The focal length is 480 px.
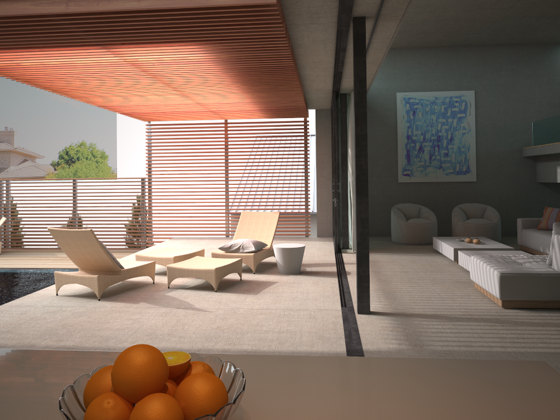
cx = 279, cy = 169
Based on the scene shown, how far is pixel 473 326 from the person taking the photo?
4322 millimetres

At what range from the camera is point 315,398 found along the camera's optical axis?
972 mm

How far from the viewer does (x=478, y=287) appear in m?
5.64

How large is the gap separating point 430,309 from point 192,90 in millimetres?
4855

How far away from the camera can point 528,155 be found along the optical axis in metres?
10.5

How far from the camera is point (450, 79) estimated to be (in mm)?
10973

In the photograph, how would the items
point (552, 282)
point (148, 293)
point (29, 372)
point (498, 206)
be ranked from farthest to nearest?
1. point (498, 206)
2. point (148, 293)
3. point (552, 282)
4. point (29, 372)

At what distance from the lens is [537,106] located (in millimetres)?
10784

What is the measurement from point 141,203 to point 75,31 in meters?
7.53

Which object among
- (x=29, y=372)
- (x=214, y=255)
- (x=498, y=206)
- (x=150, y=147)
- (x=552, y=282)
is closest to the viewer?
(x=29, y=372)

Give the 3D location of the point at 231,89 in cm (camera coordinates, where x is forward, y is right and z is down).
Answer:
(764, -77, -127)

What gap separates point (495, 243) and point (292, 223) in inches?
184

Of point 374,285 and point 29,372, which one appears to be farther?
point 374,285

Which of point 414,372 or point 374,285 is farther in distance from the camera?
point 374,285

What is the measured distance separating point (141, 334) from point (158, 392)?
148 inches

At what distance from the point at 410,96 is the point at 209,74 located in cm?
597

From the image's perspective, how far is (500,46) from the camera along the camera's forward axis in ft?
35.7

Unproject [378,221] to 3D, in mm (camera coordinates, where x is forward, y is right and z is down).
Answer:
(11068, 2261, 1186)

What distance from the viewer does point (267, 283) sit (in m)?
6.30

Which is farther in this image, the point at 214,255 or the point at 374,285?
the point at 214,255

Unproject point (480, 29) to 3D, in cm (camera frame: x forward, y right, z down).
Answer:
(970, 402, -281)

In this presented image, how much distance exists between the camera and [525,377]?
1.06 meters

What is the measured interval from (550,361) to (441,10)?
6675 mm
